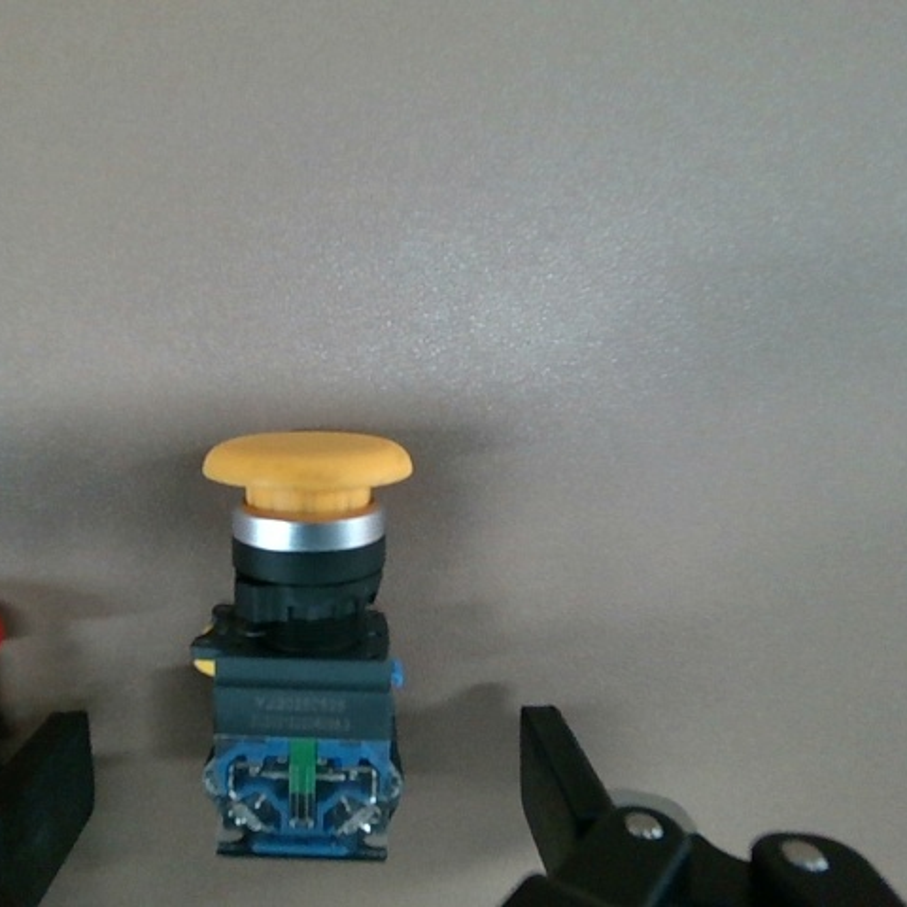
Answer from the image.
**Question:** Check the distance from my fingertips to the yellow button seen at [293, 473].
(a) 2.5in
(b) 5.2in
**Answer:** (a) 2.5in

